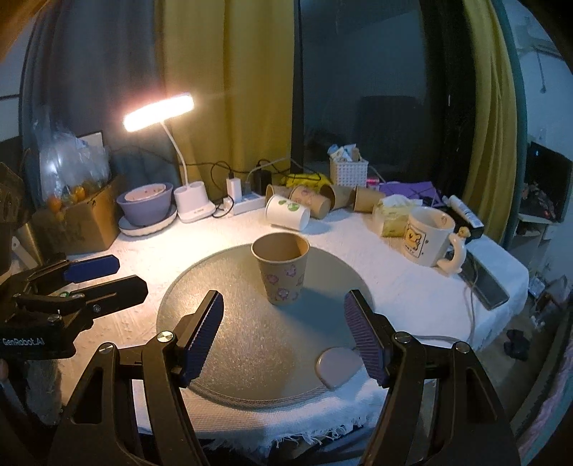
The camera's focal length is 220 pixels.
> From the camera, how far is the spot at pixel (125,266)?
36.4 cm
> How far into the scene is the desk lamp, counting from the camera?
56.7 cm
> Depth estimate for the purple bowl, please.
45.2 cm
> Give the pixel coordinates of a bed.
I can't find the bed in this picture.
